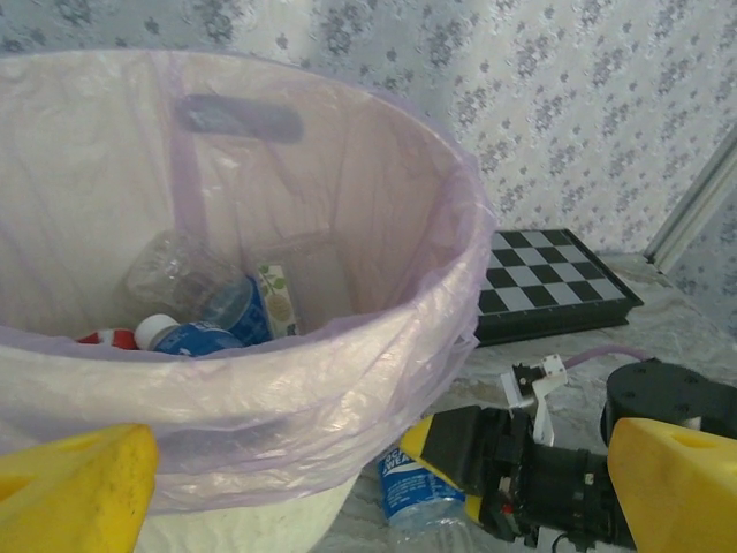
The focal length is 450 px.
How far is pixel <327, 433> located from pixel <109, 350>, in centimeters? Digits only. 7.2
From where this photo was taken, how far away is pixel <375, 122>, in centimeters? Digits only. 29.6
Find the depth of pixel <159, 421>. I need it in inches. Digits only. 4.8
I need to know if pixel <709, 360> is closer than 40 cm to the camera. no
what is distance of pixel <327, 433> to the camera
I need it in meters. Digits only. 0.153
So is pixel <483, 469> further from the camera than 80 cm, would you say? no
